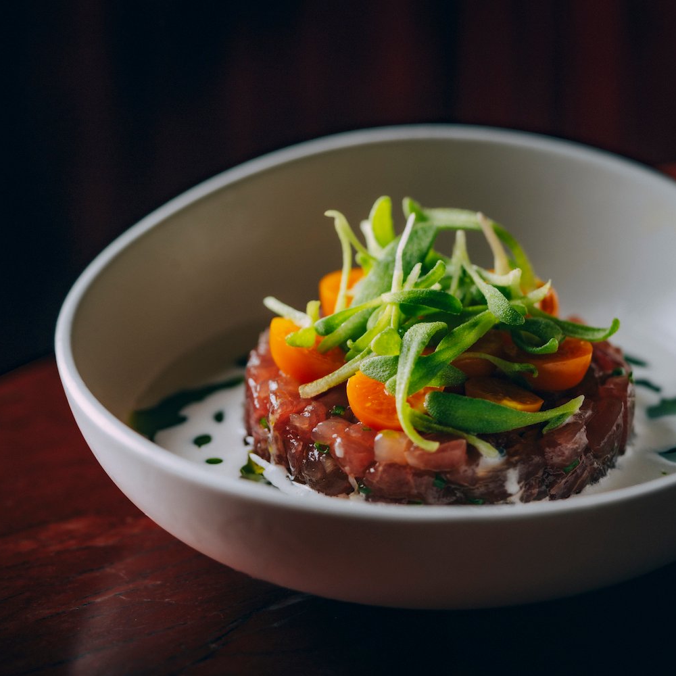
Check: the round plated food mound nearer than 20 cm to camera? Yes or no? no
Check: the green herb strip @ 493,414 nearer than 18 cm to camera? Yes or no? no
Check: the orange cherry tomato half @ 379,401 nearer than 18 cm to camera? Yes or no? no
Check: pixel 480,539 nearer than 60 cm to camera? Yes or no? yes
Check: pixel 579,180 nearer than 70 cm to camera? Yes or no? yes
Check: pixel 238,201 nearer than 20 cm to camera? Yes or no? no
